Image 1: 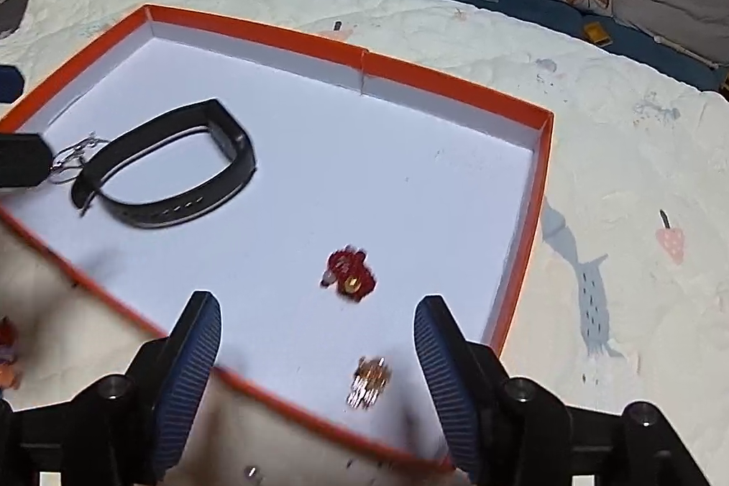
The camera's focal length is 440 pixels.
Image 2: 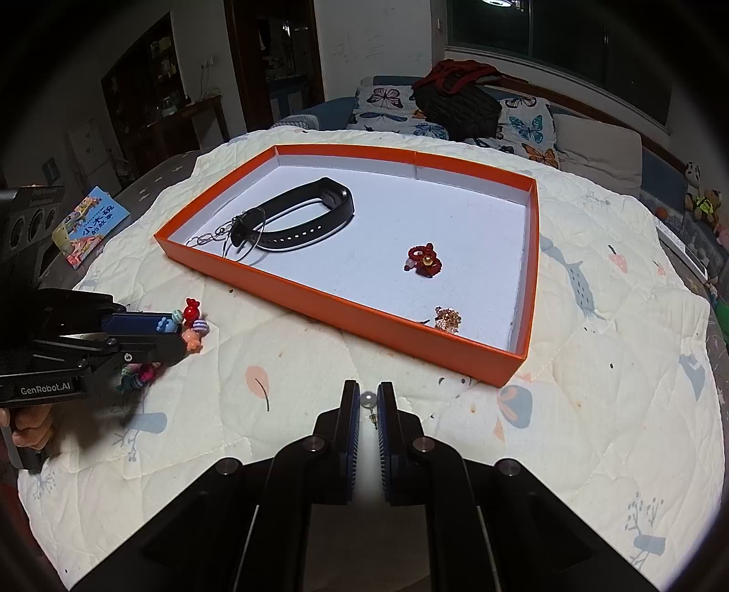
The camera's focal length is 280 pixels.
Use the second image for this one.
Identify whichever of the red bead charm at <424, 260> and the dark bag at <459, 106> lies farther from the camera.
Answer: the dark bag
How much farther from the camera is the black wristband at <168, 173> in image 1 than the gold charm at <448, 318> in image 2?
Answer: 8.3 cm
